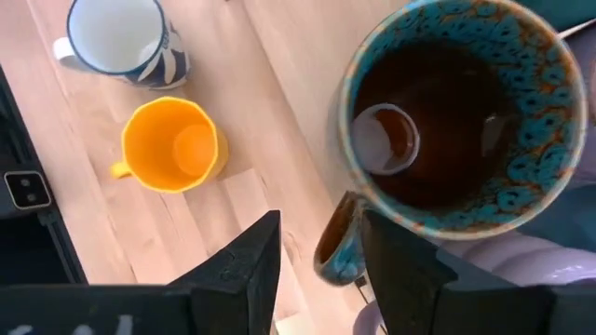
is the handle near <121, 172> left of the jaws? yes
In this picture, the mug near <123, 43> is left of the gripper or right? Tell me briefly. From what I can see, left.
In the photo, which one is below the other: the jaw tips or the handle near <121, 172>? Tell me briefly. In the photo, the jaw tips are below the handle near <121, 172>.
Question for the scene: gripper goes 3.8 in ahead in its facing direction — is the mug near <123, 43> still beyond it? yes
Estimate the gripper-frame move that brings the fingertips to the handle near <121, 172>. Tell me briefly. Shift 7.2 in left, 2.0 in down and 7.0 in forward.
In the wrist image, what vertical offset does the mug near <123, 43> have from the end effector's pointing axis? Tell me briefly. You need 2.7 in up.
